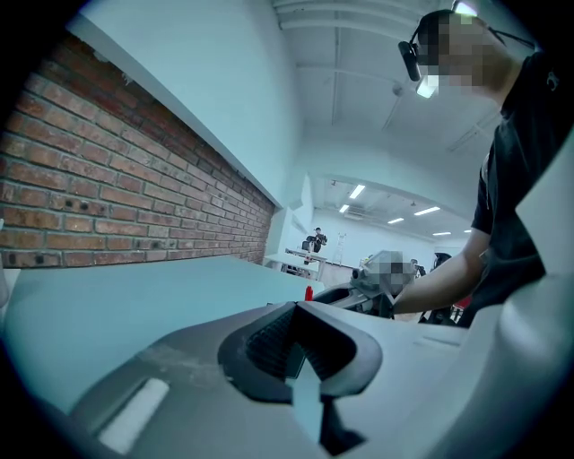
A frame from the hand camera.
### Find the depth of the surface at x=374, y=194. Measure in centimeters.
352.9cm.

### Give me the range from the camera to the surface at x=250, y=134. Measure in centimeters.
75.8cm.

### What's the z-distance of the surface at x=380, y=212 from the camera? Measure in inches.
168.9in.

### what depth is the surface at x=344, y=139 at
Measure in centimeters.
176.6cm.

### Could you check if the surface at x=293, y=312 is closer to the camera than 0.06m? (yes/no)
No.

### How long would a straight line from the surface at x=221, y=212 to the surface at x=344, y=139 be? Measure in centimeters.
205.3cm.

